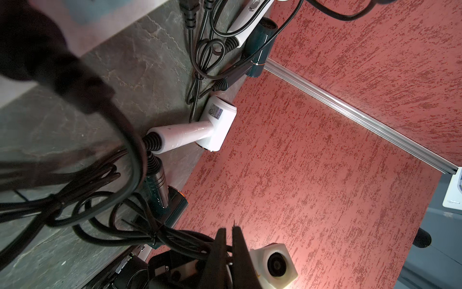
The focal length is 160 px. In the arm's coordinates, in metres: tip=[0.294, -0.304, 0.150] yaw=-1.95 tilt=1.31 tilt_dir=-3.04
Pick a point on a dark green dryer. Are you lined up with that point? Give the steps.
Dark green dryer: pixel (165, 197)
Going straight down, the gripper lands at: (38, 116)
Error right in the image ~ -0.087 m (measured in the arm's xy plane; from this camera angle, the point appears right of the landing spot)
Error up in the image ~ -0.219 m
Image right, in the arm's axes = (cos(yaw), sin(yaw)) = (cos(-1.95), sin(-1.95)) = (-0.370, -0.929)
Image up, in the arm's axes = (-sin(yaw), cos(yaw)) = (0.929, -0.370)
Move = error right * image right + error up * image up = -0.087 * (-0.370, -0.929) + (-0.219) * (0.929, -0.370) = (-0.171, 0.162) m
Target = tip + move = (0.294, -0.304) + (-0.171, 0.162) = (0.123, -0.142) m
Length of the move = sqrt((-0.171)**2 + 0.162**2) = 0.236 m
Lined up (within 0.02 m)? 0.236 >= 0.02, so no
